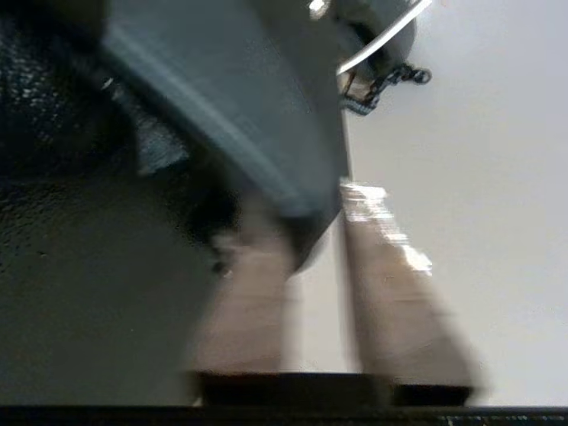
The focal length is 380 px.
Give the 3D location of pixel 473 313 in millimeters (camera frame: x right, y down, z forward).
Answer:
(205, 109, 414)

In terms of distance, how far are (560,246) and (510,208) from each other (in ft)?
0.186

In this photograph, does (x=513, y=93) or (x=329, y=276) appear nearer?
(x=513, y=93)

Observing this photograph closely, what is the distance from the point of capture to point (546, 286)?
380 millimetres

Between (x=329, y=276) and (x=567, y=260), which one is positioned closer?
(x=567, y=260)

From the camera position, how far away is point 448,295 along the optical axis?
1.402ft

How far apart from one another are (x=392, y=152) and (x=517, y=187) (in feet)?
0.445

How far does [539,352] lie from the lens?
382mm

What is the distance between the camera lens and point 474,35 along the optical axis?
412 millimetres

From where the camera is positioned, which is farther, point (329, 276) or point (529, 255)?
point (329, 276)

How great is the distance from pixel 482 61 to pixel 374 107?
121mm

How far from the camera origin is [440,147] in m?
0.430

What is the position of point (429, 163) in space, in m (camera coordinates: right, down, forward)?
(0.165, -0.056, 0.436)

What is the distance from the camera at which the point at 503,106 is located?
398mm

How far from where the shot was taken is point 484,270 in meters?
0.408

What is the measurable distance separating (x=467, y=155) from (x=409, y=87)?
104mm

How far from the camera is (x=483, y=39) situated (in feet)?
1.336

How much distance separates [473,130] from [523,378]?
0.863 ft

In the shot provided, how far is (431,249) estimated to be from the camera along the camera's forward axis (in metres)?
0.436

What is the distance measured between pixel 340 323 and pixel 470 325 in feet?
0.512

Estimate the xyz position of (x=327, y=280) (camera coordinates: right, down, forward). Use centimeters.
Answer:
(5.7, 9.0, 50.9)
